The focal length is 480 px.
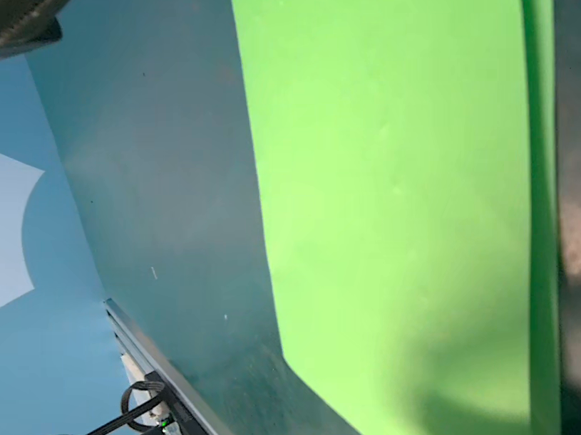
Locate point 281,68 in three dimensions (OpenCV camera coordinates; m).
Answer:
(-0.001, -0.036, 0.127)

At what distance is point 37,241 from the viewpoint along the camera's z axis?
656 mm

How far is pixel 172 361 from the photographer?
16.48 inches

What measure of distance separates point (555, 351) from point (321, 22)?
0.079 m

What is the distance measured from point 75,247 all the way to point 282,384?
0.523m

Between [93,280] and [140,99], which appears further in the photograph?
[93,280]

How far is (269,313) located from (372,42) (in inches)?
4.83

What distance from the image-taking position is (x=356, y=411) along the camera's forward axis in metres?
0.154

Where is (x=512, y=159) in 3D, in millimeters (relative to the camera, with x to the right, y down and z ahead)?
(36, -9, 72)

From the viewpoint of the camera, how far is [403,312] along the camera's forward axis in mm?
113

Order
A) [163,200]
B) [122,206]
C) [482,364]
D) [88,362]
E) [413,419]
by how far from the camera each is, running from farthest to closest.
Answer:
[88,362]
[122,206]
[163,200]
[413,419]
[482,364]

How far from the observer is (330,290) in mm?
143

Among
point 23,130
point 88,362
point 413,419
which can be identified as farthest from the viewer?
point 88,362

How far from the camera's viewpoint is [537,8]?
0.200 ft

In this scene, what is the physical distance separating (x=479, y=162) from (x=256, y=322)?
0.483 feet

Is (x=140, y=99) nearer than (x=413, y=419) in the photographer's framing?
No

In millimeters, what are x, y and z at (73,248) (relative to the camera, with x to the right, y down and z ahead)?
(-241, 33, 671)

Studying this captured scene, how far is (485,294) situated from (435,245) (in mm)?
14

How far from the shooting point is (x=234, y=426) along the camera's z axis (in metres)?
0.304

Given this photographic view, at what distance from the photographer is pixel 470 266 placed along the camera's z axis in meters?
0.088

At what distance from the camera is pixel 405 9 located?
8.3 centimetres

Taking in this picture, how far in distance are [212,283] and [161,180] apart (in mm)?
59

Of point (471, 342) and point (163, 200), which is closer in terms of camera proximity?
point (471, 342)
